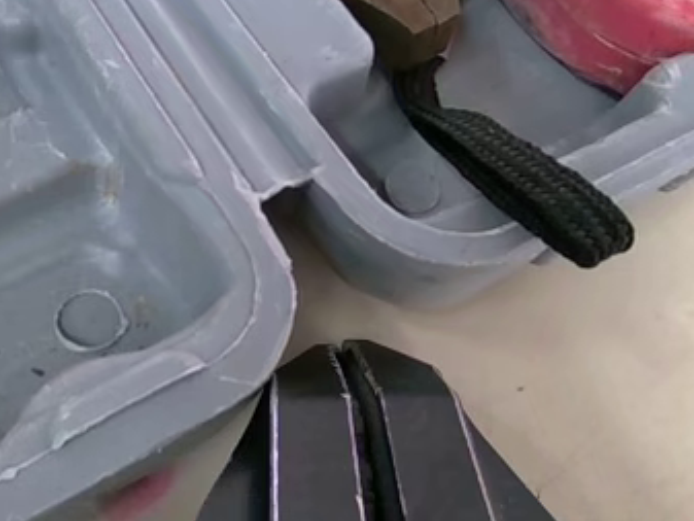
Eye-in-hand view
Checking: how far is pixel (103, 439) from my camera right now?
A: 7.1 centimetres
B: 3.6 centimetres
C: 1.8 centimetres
A
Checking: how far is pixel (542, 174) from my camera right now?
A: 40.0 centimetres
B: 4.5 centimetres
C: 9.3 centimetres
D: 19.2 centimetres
C
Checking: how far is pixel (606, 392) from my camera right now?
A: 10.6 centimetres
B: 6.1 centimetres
A
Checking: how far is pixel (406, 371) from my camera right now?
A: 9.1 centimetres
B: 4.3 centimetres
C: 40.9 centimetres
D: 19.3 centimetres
A
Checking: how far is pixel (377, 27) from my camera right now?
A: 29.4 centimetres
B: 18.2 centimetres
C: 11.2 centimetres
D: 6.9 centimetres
C
